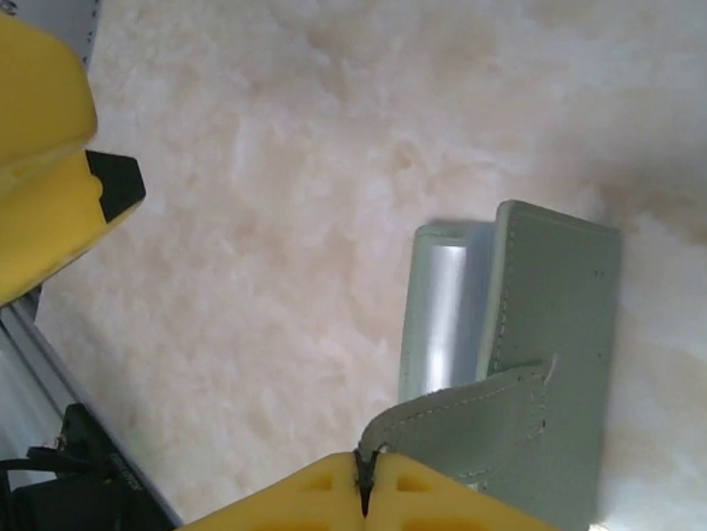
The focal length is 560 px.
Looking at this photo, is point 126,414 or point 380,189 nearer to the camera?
point 380,189

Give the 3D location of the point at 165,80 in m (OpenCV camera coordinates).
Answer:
(-0.135, -0.133, 0.402)

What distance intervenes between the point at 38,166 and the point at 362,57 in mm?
220

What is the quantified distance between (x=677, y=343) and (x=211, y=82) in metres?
0.305

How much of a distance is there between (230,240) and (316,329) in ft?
0.297

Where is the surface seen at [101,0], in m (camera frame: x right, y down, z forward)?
(-0.219, -0.230, 0.487)

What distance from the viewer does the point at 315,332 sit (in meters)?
0.287

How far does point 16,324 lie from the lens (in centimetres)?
56.9

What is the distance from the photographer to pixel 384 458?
8.7 centimetres

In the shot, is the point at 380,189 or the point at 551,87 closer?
the point at 551,87

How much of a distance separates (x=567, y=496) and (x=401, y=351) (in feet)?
0.308

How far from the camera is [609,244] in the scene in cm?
18.1

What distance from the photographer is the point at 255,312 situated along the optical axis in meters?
0.320

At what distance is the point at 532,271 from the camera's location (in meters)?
0.151

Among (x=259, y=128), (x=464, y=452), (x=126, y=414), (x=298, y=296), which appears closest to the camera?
(x=464, y=452)

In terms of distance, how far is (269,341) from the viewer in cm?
31.0

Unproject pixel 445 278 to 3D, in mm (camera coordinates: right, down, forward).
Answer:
(37, 5, 224)

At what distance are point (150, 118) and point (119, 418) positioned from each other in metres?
0.225

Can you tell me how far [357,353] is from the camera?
0.877 feet

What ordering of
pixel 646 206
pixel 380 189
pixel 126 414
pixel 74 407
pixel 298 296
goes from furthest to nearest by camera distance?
1. pixel 74 407
2. pixel 126 414
3. pixel 298 296
4. pixel 380 189
5. pixel 646 206

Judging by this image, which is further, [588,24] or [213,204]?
[213,204]

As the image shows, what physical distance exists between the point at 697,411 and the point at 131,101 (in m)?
0.422

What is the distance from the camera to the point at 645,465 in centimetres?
17.7
